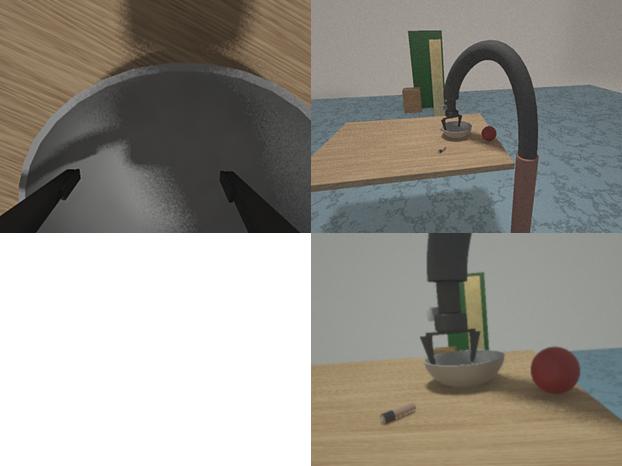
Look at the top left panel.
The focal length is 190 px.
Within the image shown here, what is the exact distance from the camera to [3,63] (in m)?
0.13

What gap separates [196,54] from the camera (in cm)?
11.5

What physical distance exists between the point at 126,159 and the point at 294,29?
13.8cm

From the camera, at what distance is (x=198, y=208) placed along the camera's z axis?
148 millimetres

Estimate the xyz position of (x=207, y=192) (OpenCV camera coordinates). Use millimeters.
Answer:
(40, 58, 144)

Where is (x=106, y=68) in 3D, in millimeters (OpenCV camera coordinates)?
(-32, -32, 123)

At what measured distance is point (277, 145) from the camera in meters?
0.10

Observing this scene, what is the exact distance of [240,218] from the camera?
13.6cm

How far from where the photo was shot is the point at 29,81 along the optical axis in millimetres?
130

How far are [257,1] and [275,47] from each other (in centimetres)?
3.0

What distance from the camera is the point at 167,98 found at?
0.11m

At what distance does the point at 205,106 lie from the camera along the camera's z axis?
0.11 m

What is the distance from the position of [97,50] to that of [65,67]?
0.03m

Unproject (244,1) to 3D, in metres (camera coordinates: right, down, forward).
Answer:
(0.052, -0.068, 0.103)

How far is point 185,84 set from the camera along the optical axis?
96 mm

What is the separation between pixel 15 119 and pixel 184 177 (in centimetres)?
13.0
